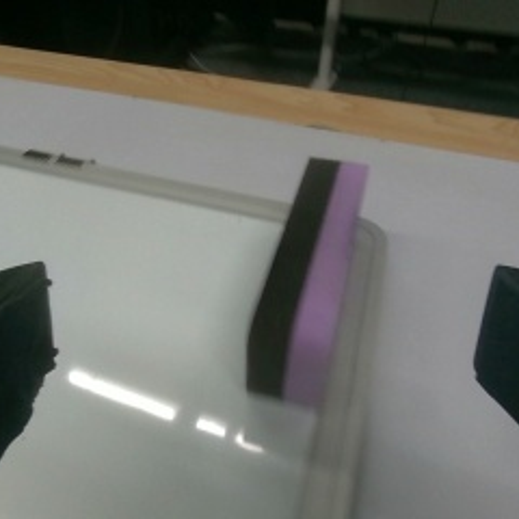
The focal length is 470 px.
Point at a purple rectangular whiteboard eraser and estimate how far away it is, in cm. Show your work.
Pixel: (301, 305)
Edge pixels: (268, 272), (344, 287)
Size in the image = sqrt((344 - 268)^2 + (287 - 272)^2) = 77 px
Physical size: about 2.8 cm
Depth = focal length * physical size / size in the image = 470 * 2.8 / 77 = 17.1 cm
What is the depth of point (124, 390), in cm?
19.8
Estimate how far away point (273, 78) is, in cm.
176.8
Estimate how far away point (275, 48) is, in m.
1.950
